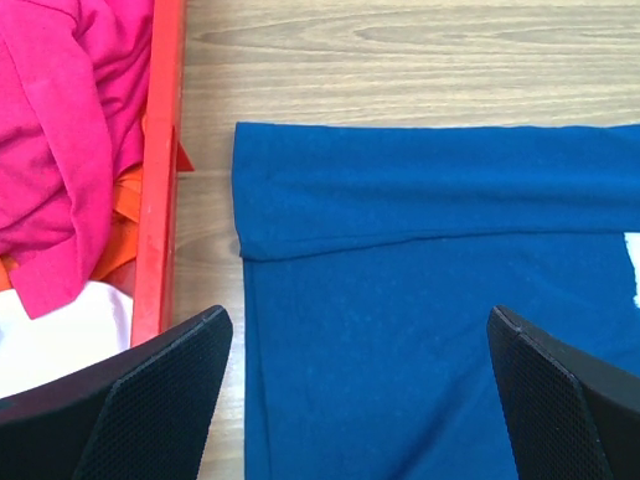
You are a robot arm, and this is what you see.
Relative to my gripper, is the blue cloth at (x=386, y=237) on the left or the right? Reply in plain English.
Right, that's it.

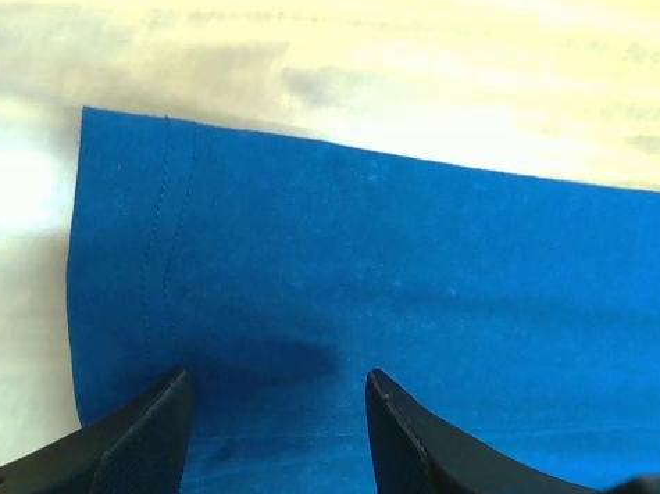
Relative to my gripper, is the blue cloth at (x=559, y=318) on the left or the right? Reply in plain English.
Right, that's it.

